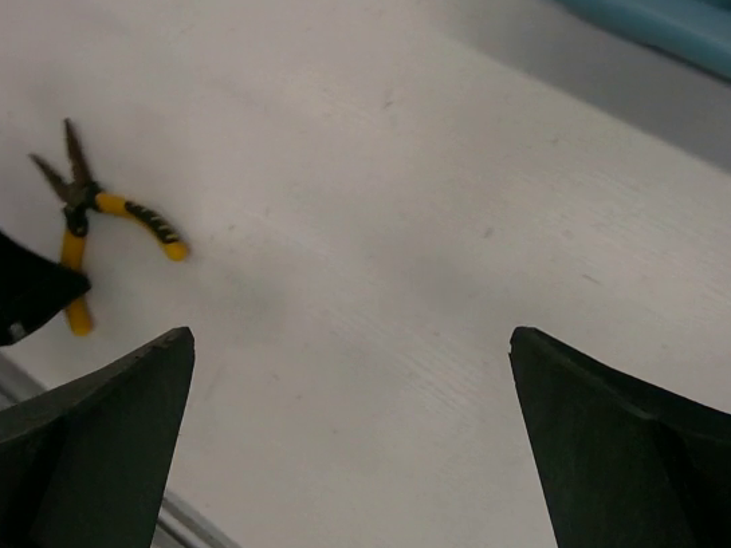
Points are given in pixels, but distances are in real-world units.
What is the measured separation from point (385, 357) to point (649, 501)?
24.9cm

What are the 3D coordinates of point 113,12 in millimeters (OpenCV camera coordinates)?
(-187, -194, 379)

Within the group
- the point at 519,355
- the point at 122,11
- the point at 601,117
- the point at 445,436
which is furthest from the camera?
the point at 122,11

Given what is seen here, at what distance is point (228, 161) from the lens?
0.355m

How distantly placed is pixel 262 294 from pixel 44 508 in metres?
0.273

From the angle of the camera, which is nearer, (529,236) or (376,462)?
(529,236)

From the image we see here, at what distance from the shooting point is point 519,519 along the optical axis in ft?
1.014

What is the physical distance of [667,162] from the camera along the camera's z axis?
0.934 feet

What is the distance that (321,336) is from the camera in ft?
1.114

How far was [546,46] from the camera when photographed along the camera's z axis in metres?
0.300

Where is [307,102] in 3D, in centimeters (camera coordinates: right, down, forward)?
(-3.8, -11.2, 33.9)

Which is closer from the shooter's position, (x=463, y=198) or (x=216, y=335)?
(x=463, y=198)

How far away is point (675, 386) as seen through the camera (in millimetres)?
286

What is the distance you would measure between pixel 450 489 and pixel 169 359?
239 mm

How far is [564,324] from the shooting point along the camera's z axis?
300 mm

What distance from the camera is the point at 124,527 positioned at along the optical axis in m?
0.105

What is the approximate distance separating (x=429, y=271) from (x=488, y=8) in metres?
0.160

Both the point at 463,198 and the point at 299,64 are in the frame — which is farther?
the point at 299,64

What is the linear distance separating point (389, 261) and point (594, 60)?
0.164 meters

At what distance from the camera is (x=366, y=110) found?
32.9 cm

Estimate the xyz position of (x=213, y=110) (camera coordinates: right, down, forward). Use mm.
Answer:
(-104, -113, 357)

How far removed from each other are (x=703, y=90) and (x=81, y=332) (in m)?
0.424

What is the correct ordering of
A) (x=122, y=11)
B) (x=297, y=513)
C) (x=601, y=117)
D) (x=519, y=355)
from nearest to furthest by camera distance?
(x=519, y=355) → (x=601, y=117) → (x=297, y=513) → (x=122, y=11)
